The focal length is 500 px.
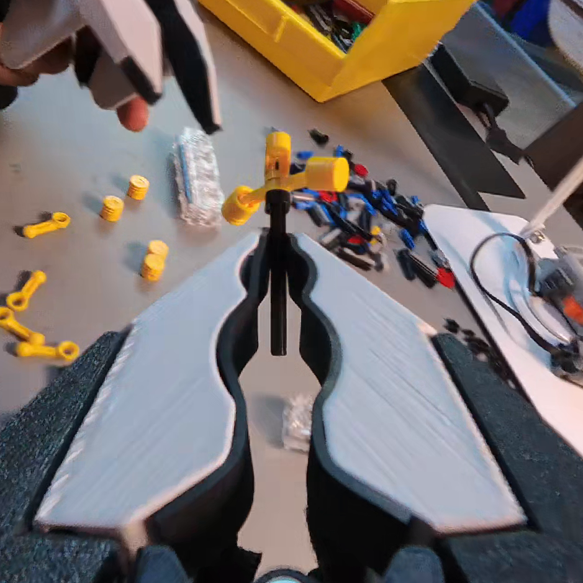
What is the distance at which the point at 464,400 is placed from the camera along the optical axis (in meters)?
0.082

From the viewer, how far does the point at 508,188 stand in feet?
1.731

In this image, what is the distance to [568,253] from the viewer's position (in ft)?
1.282

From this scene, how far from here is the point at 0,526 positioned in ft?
0.206

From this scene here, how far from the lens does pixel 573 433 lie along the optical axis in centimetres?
31.9

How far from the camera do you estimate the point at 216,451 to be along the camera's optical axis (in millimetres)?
73

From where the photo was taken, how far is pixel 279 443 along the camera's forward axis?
0.741 feet

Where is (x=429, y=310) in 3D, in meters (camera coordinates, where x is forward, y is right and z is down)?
(0.336, 0.092, 0.014)

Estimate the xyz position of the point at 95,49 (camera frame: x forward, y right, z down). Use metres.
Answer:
(0.220, -0.087, -0.106)

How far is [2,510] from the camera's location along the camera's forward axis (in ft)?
0.212

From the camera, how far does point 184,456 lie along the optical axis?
0.236 ft
